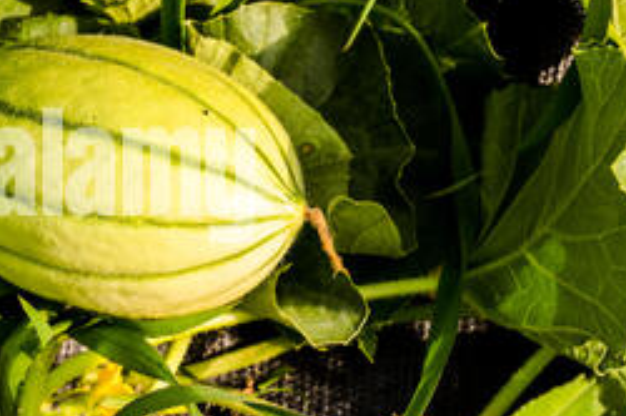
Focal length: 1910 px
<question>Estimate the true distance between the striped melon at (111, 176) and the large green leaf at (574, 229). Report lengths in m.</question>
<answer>about 0.21 m</answer>
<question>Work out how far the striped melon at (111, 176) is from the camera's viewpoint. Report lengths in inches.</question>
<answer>about 31 in</answer>
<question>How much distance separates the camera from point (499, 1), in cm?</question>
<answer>about 97 cm</answer>
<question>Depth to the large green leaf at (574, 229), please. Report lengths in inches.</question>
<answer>about 33 in</answer>
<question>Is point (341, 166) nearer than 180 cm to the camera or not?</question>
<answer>yes</answer>
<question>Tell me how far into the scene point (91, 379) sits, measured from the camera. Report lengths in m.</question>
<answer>about 0.90 m</answer>
